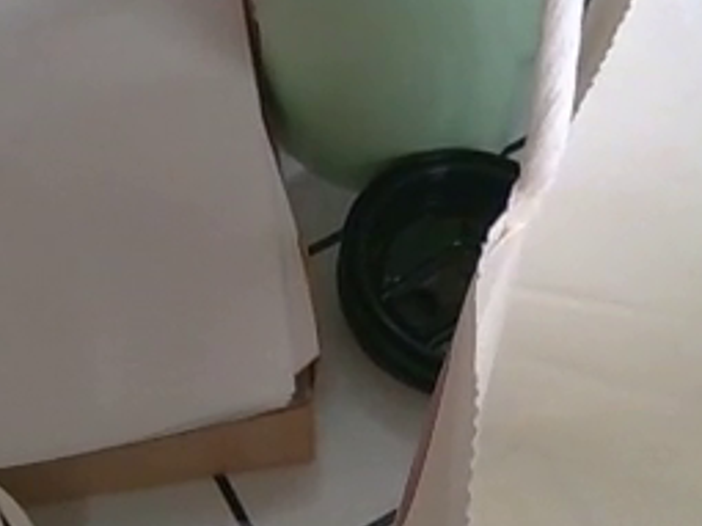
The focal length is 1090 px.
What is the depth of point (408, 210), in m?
0.38
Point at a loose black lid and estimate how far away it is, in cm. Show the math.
Pixel: (425, 254)
Endpoints: (369, 352), (450, 150)
Span in pixels = sqrt((450 - 369)^2 + (352 - 150)^2) = 218 px
True span: about 7.8 cm
Distance from the camera = focal length * true span / span in pixels = 1090 * 7.8 / 218 = 39.0 cm
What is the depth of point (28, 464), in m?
0.33
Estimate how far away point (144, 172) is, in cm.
37.7
